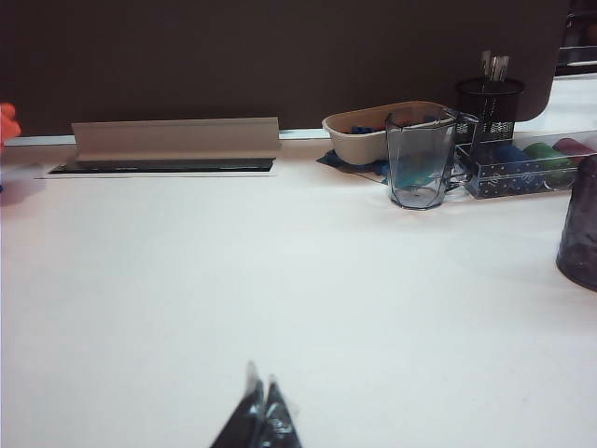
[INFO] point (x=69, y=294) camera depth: 411 millimeters
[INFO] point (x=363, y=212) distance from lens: 507 millimeters
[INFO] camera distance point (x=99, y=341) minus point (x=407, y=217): -134 millimeters
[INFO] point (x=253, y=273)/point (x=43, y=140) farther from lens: point (x=43, y=140)
